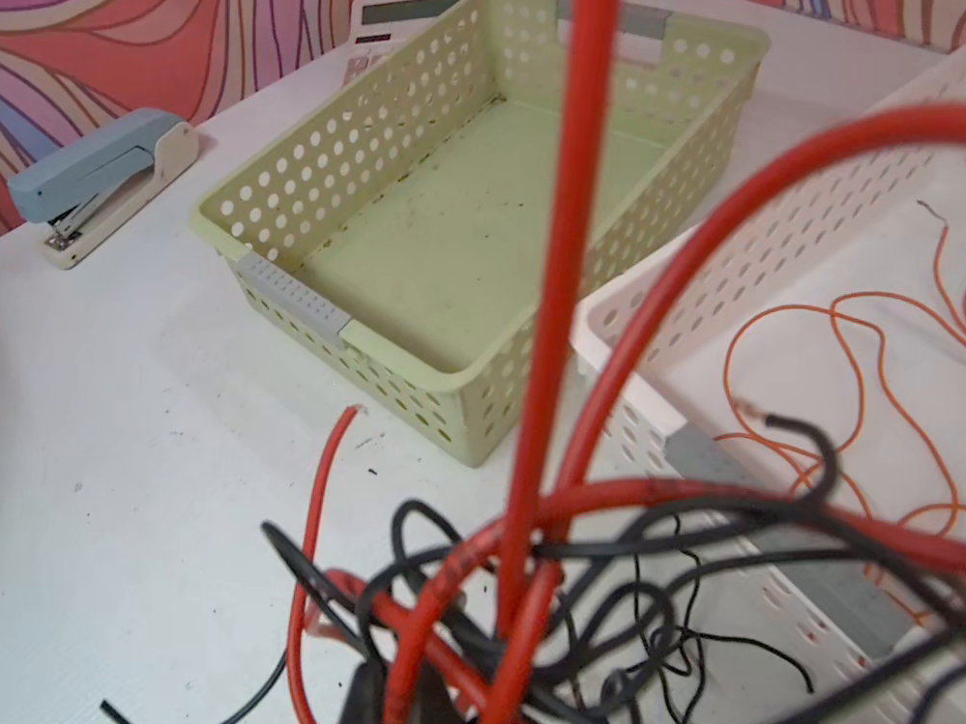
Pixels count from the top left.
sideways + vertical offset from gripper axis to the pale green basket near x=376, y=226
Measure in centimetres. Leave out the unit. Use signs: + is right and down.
(-0.3, 6.2)
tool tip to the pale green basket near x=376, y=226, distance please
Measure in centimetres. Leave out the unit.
38.3
